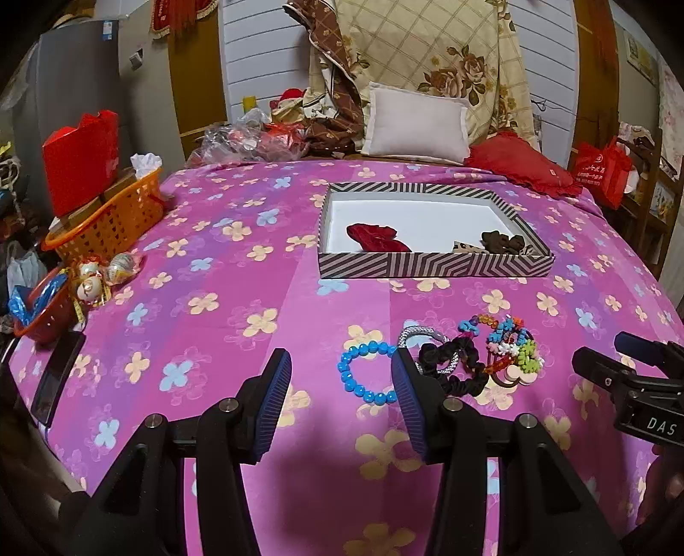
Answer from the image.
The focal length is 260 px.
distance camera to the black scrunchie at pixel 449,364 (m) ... 0.207
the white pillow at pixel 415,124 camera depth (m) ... 0.811
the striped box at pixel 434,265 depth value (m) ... 0.292
